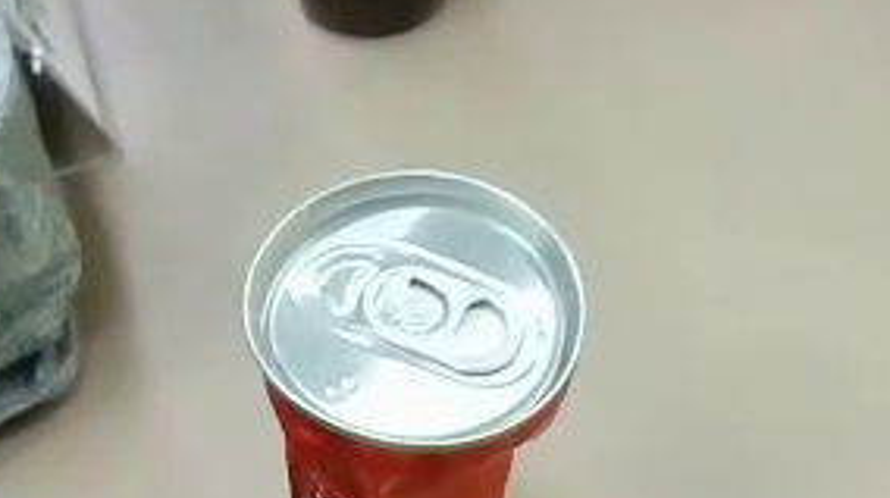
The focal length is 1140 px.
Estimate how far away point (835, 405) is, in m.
0.291
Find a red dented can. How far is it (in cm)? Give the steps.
Position in the image: (415, 305)
Edge pixels: (291, 460), (555, 410)
Apparent span = √((555 - 291)² + (460 - 410)²) = 269 px
True span ≈ 4.2 cm
Depth = focal length · true span / apparent span = 1140 · 4.2 / 269 = 17.8 cm
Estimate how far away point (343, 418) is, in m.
0.159
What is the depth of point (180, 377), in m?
0.306
